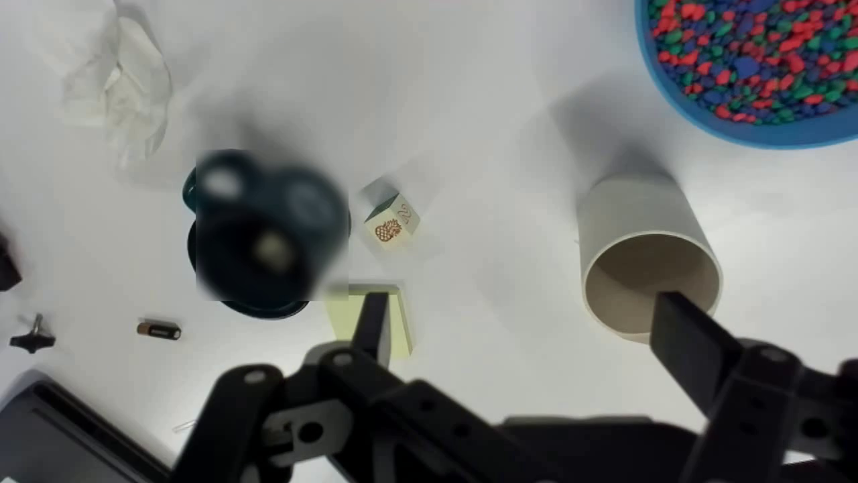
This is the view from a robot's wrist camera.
Q: width of the dark mug at 272,225 (m)? Roughly is fine. Leave out the unit.
A: 0.12
Q: I'm wondering whether the small wooden block at 391,222 is less wide than 0.06 meters. (yes/no)
A: yes
Q: What's the range from the camera to the dark mug at 272,225 (m)? Roughly is fine. Leave out the unit.
A: 0.35
